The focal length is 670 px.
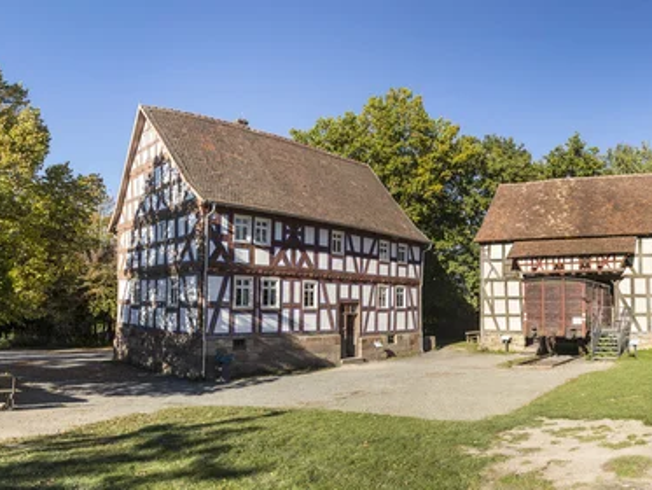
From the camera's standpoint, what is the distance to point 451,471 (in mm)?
9323

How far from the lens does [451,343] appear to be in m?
42.4

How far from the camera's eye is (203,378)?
78.1 ft

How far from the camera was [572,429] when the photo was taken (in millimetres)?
11840

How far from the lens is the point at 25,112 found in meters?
23.4

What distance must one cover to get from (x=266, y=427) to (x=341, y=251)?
699 inches

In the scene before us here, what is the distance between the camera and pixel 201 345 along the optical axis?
2388 centimetres

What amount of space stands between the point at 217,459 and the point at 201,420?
4.34m

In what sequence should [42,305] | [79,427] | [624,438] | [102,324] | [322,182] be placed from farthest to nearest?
[102,324] → [42,305] → [322,182] → [79,427] → [624,438]

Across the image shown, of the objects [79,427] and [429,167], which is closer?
[79,427]

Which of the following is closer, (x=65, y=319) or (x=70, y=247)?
(x=70, y=247)

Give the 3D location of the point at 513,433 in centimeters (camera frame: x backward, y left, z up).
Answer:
(-1189, -330, -332)

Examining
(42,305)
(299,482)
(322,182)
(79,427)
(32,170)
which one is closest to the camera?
(299,482)

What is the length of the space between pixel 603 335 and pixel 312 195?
14.7 metres

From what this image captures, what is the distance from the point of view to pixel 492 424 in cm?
1289

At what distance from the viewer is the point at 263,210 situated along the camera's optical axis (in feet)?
84.3

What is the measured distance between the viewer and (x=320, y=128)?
44.1 m

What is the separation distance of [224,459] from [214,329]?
14.2m

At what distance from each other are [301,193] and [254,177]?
256 cm

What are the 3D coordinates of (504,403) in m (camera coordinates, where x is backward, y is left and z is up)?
(-17.11, -4.53, -4.02)

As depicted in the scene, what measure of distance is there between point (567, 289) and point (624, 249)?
4.37m

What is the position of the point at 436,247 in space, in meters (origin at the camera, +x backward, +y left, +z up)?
(-43.02, -7.05, -0.17)
